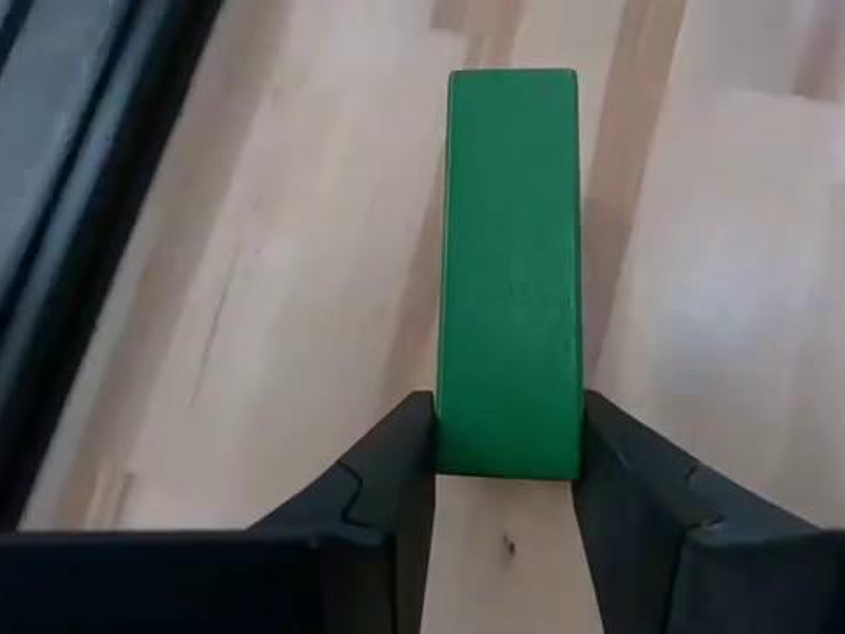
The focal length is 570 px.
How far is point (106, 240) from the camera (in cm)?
15.4
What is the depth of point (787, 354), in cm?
12.5
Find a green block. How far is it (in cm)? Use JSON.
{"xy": [511, 375], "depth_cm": 8.9}
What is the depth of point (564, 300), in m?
0.090
